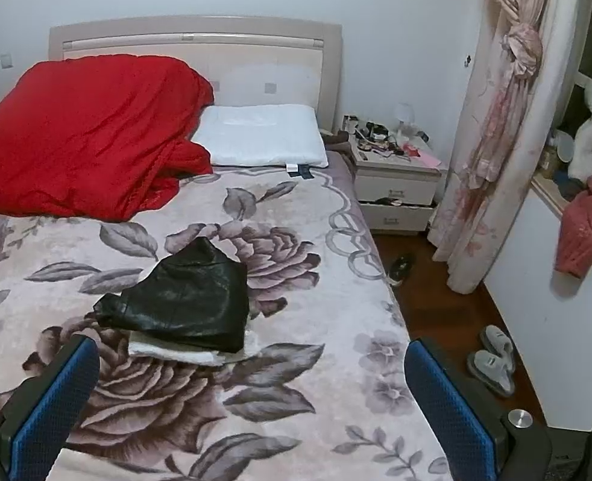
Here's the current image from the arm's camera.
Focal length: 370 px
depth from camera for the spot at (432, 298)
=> Around 66.8 inches.
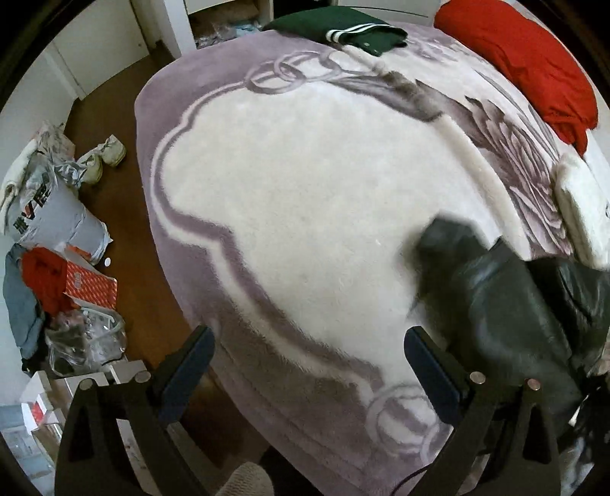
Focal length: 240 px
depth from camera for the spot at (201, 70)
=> Around 10.4 inches.
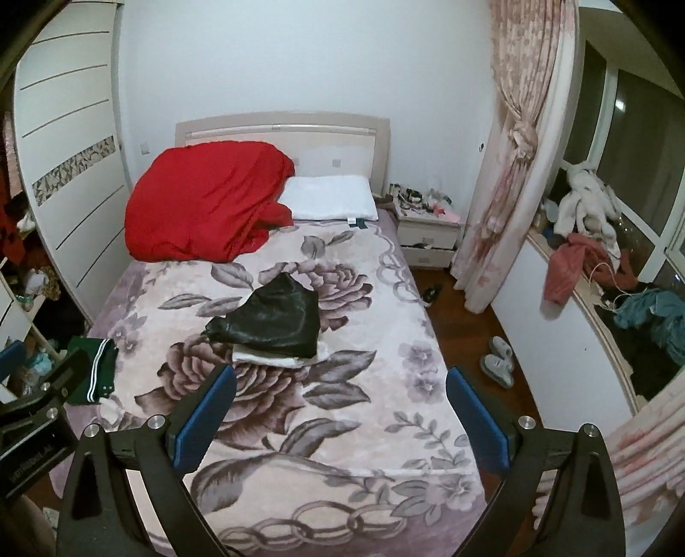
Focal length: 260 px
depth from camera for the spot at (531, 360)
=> Around 49.7 inches.
